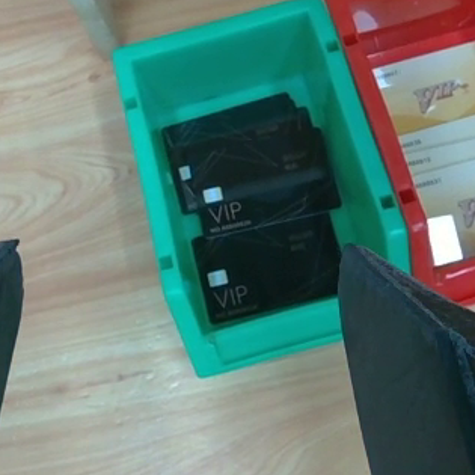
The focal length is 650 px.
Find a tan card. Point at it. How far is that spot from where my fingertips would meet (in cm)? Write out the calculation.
Where the fingertips would meet: at (179, 256), depth ≈ 14.9 cm
Tan card: at (442, 89), depth ≈ 40.0 cm
Forward = object depth - fingertip depth = 40.0 - 14.9 = 25.1 cm
Right of the fingertips ≈ 16.0 cm
Down from the fingertips ≈ -7.3 cm
Distance = √(forward² + right² + down²) = √(25.1² + 16.0² + (-7.3)²) = 30.6 cm
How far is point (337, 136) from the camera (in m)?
0.362
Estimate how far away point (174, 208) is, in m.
0.368
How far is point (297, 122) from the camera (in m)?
0.408
